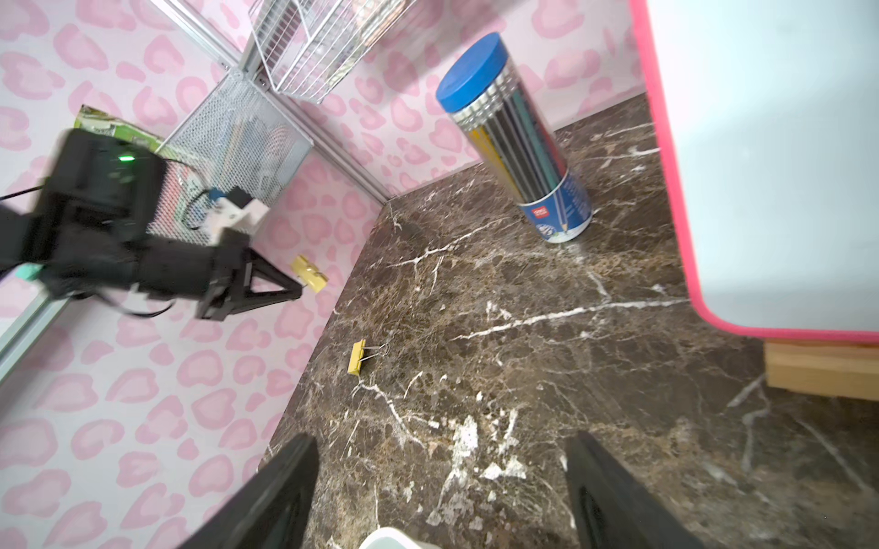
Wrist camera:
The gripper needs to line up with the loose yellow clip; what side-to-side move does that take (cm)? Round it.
left: 14
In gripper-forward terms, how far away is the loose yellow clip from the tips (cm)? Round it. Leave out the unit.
34
